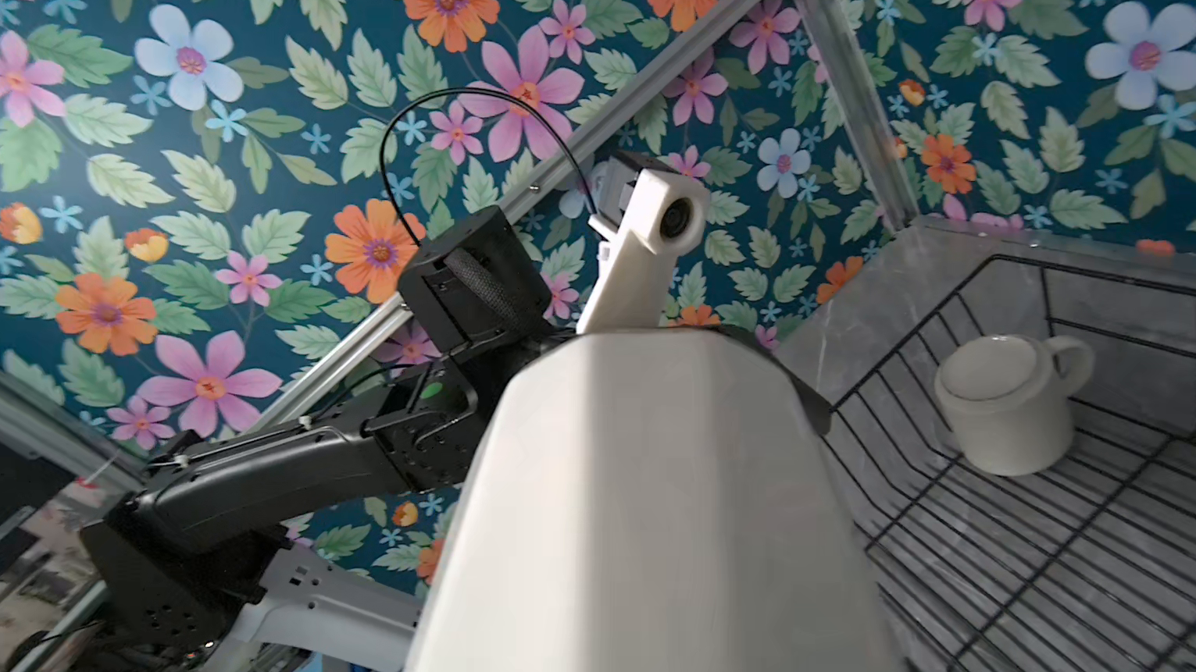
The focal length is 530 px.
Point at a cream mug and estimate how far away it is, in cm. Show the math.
Location: (1001, 410)
Edges: (1010, 477), (1015, 334)
Span in pixels = √((1015 - 1010)² + (477 - 334)²) = 143 px
True span ≈ 11.1 cm
Depth = focal length · true span / span in pixels = 530 · 11.1 / 143 = 41.1 cm
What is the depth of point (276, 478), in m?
0.35
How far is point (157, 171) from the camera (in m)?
0.58
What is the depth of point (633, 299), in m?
0.26
